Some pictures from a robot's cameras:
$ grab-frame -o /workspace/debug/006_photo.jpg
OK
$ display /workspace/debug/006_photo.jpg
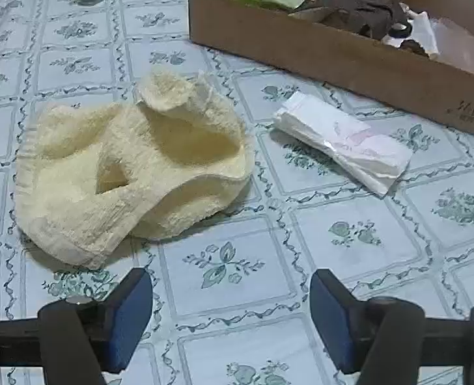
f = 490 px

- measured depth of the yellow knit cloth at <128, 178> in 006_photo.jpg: 0.330 meters
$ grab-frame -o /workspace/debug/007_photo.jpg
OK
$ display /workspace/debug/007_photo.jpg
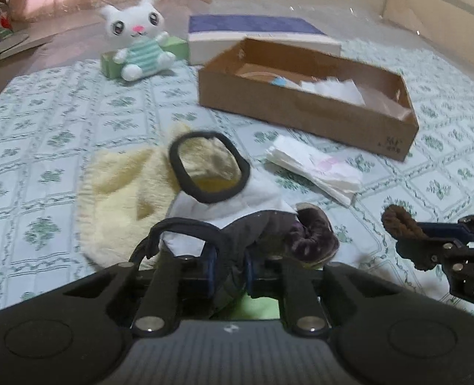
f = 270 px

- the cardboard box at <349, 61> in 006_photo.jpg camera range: 0.445 meters
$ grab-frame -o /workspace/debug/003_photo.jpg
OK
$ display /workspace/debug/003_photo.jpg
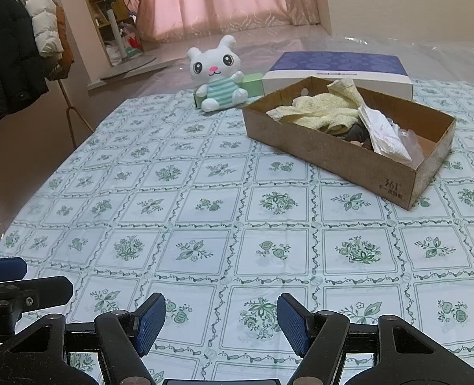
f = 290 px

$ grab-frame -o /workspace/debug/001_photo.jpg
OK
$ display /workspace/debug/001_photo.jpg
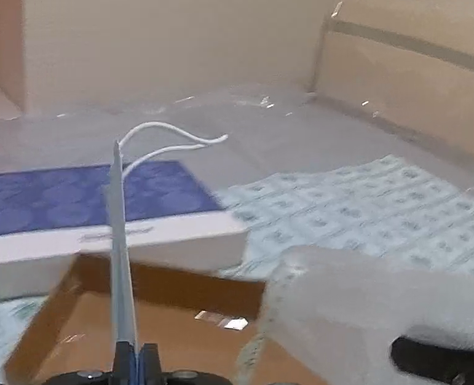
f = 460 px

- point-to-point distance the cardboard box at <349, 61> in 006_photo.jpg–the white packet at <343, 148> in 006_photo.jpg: 0.107 meters
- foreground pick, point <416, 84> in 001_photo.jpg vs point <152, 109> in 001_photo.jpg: point <152, 109> in 001_photo.jpg
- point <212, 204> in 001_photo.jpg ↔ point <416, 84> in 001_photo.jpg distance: 1.210 meters
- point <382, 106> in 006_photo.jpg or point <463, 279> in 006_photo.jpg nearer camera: point <463, 279> in 006_photo.jpg
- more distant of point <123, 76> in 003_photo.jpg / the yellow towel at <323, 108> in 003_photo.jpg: point <123, 76> in 003_photo.jpg
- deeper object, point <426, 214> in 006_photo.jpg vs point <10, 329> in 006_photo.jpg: point <426, 214> in 006_photo.jpg
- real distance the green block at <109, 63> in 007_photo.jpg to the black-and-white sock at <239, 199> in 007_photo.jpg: 0.458 meters
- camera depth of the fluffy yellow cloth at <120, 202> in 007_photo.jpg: 0.278 meters
